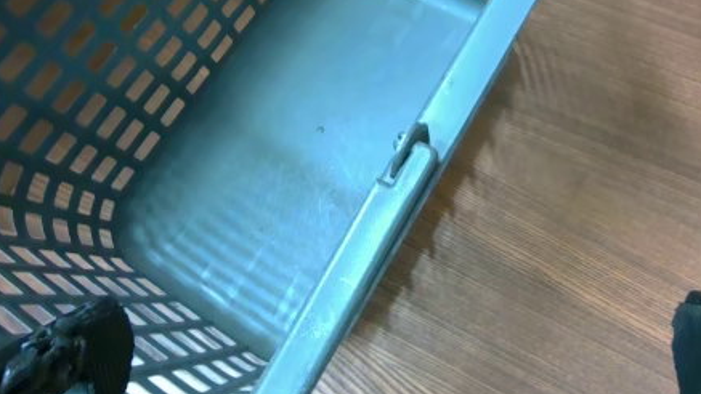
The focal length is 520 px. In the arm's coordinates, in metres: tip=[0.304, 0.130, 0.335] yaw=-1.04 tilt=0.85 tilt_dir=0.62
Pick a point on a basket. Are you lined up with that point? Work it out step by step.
Basket: pixel (204, 28)
Spot straight below the gripper: (444, 348)
Gap right in the picture ≈ -0.198 m
Gap up in the picture ≈ 0.251 m
Picture right, in the arm's axes = (cos(yaw), sin(yaw)) = (cos(-1.04), sin(-1.04)) = (0.506, -0.862)
Picture up, in the arm's axes = (-sin(yaw), cos(yaw)) = (0.862, 0.506)
Move = gap right × picture right + gap up × picture up = -0.198 × (0.506, -0.862) + 0.251 × (0.862, 0.506) = (0.116, 0.298) m
New position = tip + move = (0.304, 0.130) + (0.116, 0.298) = (0.420, 0.428) m
Distance to move = √(0.116² + 0.298²) = 0.320 m
Lined up (within 0.02 m)? 0.320 ≥ 0.02, so no
